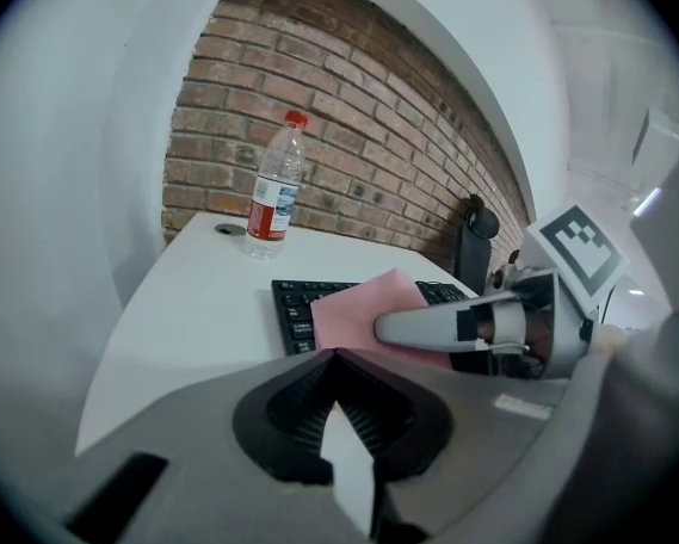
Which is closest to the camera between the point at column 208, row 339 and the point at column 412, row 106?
point at column 208, row 339
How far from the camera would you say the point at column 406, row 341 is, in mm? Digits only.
123
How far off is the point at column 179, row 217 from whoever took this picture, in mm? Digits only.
338
